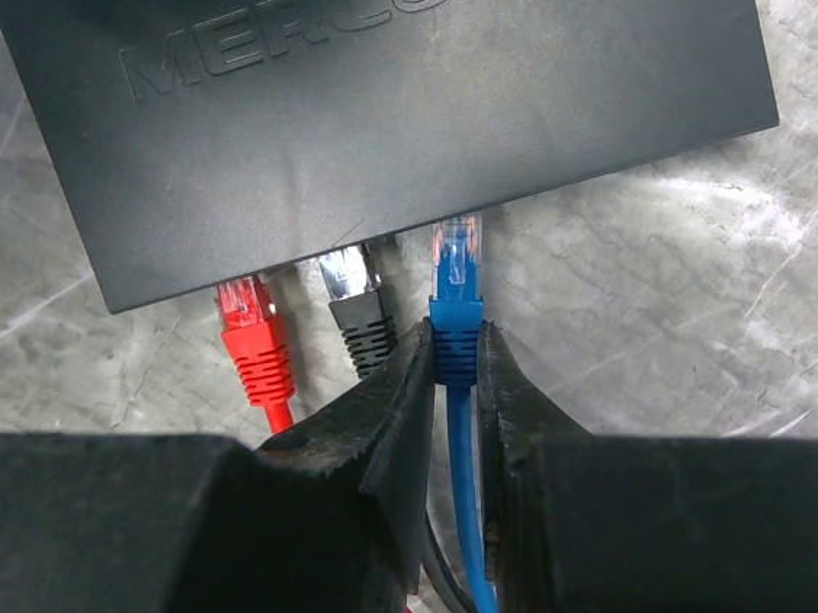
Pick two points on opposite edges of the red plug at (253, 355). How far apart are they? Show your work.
Actual size ≈ 1.3 cm
Edge pixels: (233, 359), (287, 351)
Size in pixels = sqrt((287 - 233)^2 + (359 - 351)^2) = 55 px
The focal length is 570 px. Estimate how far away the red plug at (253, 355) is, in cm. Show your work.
Distance = focal length * actual size / size in pixels = 570 * 1.3 / 55 = 13.5 cm
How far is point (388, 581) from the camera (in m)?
0.08
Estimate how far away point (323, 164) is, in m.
0.13
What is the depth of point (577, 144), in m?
0.12
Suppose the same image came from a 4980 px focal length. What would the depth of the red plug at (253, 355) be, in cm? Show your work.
Distance = focal length * actual size / size in pixels = 4980 * 1.3 / 55 = 117.7 cm
